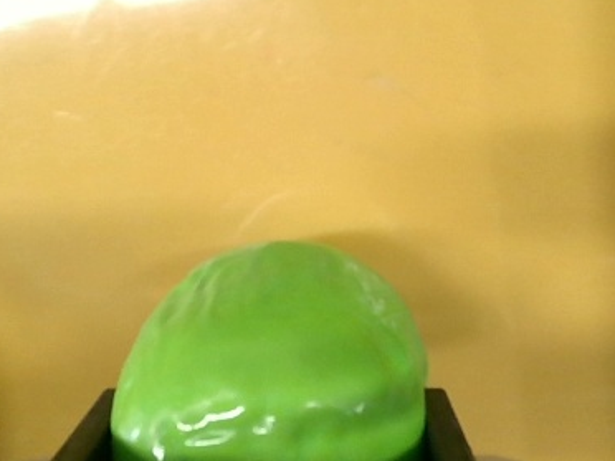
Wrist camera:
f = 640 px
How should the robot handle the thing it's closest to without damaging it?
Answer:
Hold it with a gentle, even grip from both sides so it doesn't get dented or slip on its glossy surface.
Estimate the distance from the camera to the spot at 316,81. No need to be exact. Reply in plain English.
Answer:
About 17 cm.
Can you tell how far the apple at 268,420 is from the camera? No need to be exact. Reply in plain English.
Answer:
That's 12 cm.
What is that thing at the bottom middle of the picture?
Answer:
It's a shiny, rounded green object that looks like an apple, possibly a fake one.
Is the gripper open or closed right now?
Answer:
Its fingers look spread apart, with an object sitting between them.
